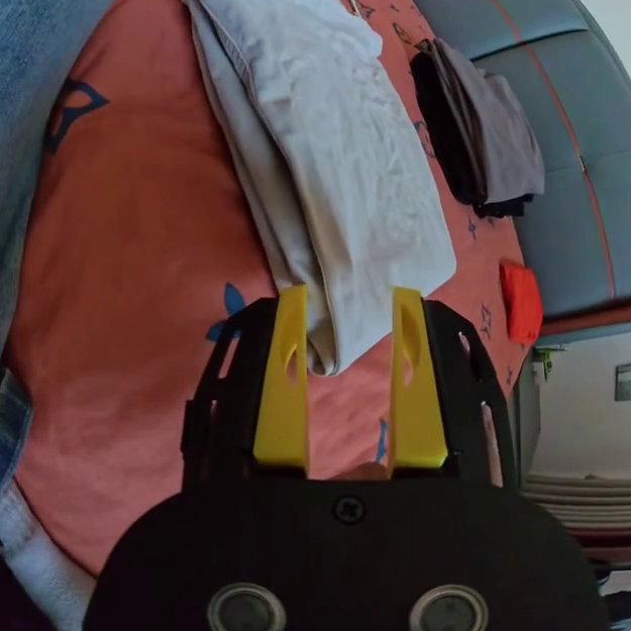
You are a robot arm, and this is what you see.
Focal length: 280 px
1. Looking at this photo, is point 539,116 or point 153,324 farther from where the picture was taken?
point 539,116
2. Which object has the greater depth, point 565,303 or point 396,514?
point 565,303
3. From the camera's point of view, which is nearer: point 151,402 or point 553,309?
point 151,402
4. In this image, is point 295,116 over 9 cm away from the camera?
yes
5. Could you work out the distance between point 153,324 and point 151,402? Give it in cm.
4.2 cm
